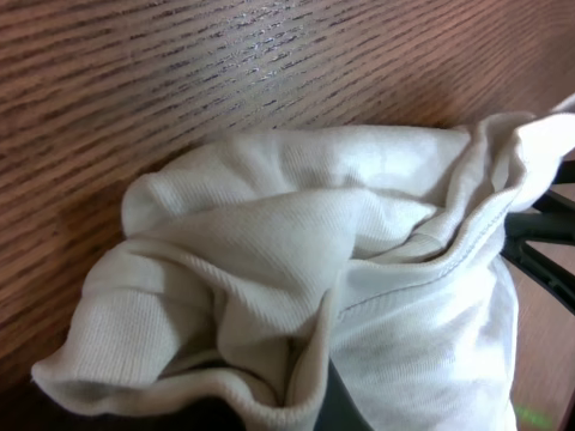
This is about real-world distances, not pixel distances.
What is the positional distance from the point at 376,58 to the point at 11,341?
11.4cm

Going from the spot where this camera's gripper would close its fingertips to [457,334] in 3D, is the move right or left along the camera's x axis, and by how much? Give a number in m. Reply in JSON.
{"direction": "right", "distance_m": 0.051}

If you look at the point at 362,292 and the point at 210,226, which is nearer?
the point at 210,226

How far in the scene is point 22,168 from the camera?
0.208ft

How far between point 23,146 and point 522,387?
0.987 ft

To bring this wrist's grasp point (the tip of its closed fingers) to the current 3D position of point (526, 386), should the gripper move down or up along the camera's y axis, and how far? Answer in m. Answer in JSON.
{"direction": "down", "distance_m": 0.080}

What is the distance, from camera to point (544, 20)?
0.203 m

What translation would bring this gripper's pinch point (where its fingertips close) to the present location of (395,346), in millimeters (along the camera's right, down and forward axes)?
(31, 1, 8)

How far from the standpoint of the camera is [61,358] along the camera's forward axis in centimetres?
6.6

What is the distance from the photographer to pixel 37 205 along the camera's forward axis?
65 mm

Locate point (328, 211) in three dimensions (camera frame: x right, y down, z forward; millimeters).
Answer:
(9, -1, 83)

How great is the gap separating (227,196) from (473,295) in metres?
0.084

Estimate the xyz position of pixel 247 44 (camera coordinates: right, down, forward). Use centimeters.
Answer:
(-0.9, -3.9, 8.8)

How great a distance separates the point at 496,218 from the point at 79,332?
0.115 metres

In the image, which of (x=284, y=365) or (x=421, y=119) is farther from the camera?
(x=421, y=119)

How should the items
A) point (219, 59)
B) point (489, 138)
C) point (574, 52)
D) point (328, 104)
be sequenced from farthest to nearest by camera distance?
point (574, 52) > point (489, 138) > point (328, 104) > point (219, 59)

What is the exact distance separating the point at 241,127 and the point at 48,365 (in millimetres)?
60

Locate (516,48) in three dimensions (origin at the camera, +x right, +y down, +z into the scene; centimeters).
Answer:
(10.9, -8.0, 18.4)

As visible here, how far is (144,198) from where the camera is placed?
7.3cm

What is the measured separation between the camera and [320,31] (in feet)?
0.334

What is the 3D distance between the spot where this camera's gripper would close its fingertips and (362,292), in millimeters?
25

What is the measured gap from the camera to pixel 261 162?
8.4 centimetres

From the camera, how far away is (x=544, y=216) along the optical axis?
146mm

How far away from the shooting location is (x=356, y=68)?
0.112 metres

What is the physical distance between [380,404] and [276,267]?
0.184 feet

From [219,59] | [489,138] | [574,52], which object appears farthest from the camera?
[574,52]
